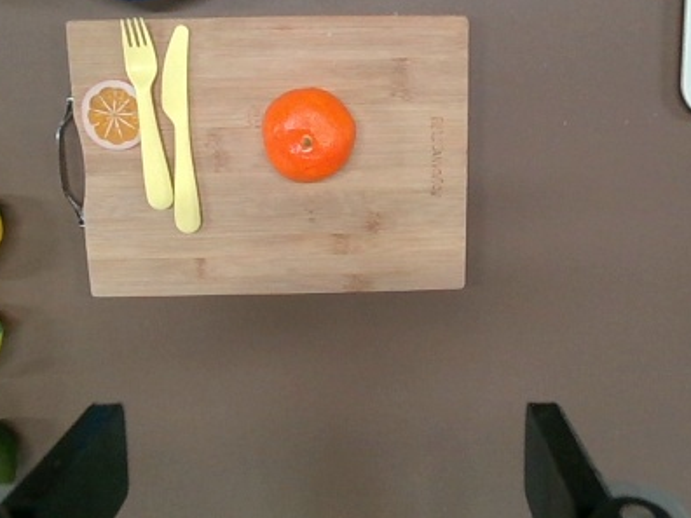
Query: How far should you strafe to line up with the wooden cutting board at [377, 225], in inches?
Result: right: 0.6 inches
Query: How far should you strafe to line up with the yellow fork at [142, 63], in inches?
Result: left: 7.0 inches
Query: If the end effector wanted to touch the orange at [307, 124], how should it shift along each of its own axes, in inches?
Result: left: 1.5 inches, then up: 2.4 inches, then forward: 14.1 inches
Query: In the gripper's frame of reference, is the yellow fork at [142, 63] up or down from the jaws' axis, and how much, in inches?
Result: up: 4.3 inches
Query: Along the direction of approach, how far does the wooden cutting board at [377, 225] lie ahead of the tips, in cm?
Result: 42.3 centimeters
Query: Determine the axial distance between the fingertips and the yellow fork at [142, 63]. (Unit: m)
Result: 0.397 meters
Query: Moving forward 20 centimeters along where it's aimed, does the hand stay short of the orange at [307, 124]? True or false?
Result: true
